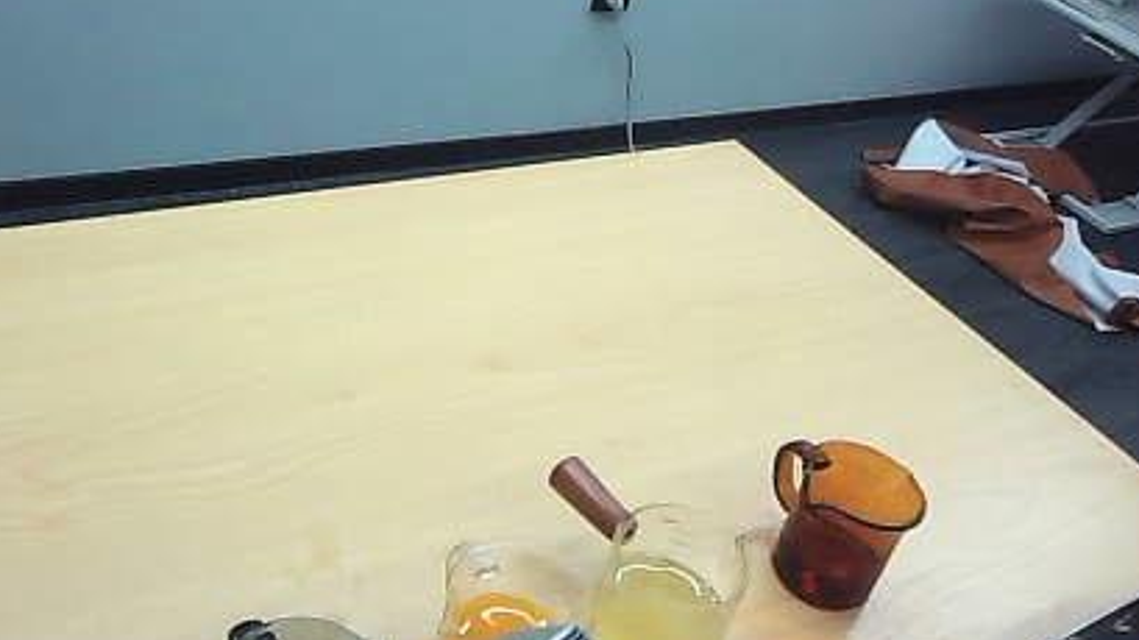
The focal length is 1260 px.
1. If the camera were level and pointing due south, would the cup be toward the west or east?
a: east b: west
b: west
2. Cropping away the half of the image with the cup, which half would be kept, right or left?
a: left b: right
a: left
